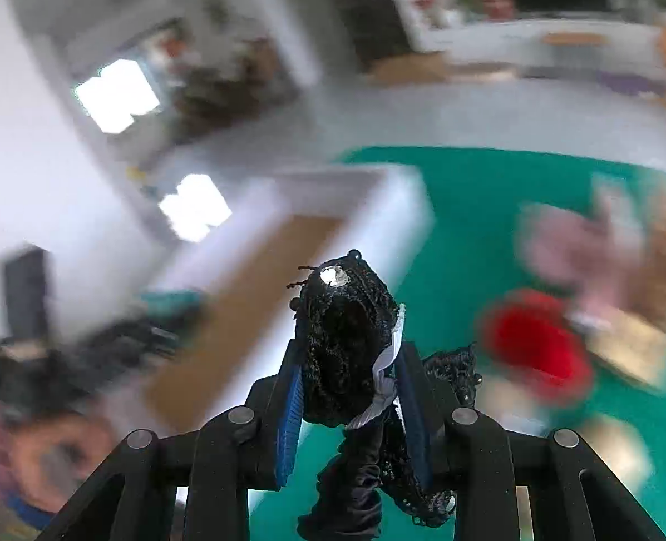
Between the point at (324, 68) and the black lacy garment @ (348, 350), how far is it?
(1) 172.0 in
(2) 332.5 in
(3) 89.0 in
1
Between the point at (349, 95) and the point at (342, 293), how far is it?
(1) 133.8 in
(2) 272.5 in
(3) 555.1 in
1
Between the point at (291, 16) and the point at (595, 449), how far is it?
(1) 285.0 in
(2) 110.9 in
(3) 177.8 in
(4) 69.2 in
3
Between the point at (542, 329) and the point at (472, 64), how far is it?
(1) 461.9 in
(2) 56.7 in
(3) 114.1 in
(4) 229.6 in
3
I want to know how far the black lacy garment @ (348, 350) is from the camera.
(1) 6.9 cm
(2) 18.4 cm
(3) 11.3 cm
3
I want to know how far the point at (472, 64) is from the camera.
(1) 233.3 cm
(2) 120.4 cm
1
